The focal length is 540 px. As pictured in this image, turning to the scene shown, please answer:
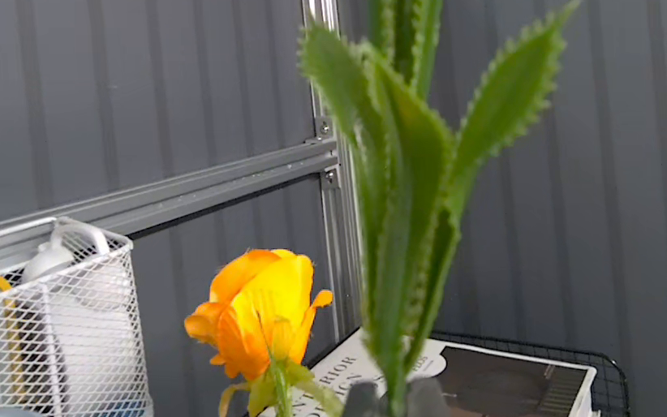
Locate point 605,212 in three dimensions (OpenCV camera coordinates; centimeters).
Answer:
(28.2, 0.3, 55.0)

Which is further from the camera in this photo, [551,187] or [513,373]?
[551,187]

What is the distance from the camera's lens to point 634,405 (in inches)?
22.92

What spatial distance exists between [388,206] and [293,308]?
222 millimetres

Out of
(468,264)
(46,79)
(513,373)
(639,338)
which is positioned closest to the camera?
(46,79)

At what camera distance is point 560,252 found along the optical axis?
0.584 metres

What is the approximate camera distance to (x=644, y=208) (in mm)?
529

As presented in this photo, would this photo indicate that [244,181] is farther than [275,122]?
No

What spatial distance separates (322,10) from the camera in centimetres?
65.4

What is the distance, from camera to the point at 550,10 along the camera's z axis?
0.531m

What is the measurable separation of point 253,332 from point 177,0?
33.8cm

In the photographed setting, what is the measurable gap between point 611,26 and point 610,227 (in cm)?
19.3

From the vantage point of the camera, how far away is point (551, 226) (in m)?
0.583

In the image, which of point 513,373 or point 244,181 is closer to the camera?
point 513,373

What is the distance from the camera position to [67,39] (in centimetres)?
43.1

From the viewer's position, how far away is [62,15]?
0.426m

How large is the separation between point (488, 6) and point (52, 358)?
1.590 feet

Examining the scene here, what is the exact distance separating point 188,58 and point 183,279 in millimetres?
193

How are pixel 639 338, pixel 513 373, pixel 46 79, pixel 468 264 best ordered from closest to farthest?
pixel 46 79
pixel 513 373
pixel 639 338
pixel 468 264

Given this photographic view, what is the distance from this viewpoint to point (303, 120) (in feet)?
2.213

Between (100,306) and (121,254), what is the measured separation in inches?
1.13

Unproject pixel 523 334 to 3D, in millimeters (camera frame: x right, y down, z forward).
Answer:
(215, 127, 628)

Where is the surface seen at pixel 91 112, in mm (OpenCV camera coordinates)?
(-192, -76, 453)
